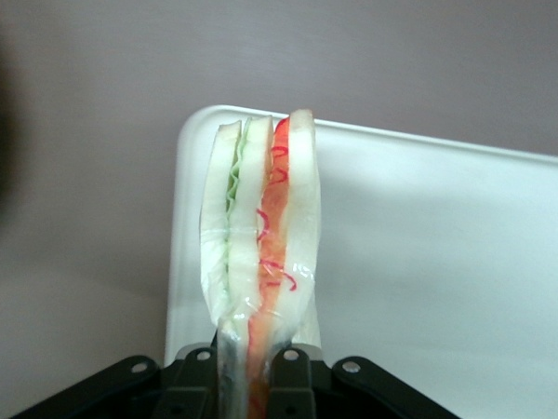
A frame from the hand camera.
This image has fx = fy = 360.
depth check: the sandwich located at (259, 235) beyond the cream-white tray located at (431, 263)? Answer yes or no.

no

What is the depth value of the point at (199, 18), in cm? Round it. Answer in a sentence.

The camera sees the point at (199, 18) at a depth of 26 cm.

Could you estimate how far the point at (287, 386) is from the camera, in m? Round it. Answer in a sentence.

The distance from the camera to the point at (287, 386) is 0.10 m.

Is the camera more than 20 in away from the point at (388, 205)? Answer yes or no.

no

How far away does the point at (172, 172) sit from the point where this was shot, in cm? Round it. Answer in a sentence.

The distance between the lens and the point at (172, 172) is 29 cm.

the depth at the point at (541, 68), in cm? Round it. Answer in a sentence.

Measured from the camera, the point at (541, 68) is 25 cm away.

